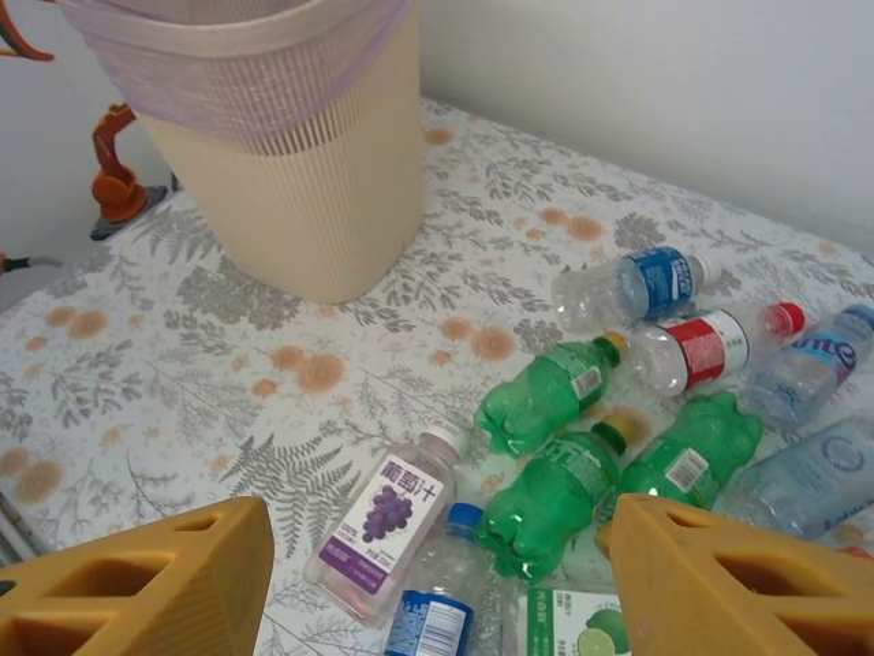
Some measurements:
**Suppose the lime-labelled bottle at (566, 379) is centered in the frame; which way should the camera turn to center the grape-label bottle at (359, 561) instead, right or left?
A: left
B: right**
A

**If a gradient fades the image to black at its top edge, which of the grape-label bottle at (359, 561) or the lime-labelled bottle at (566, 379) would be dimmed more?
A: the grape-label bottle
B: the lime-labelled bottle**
B

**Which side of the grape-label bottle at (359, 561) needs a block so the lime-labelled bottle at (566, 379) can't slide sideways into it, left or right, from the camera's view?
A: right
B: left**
A

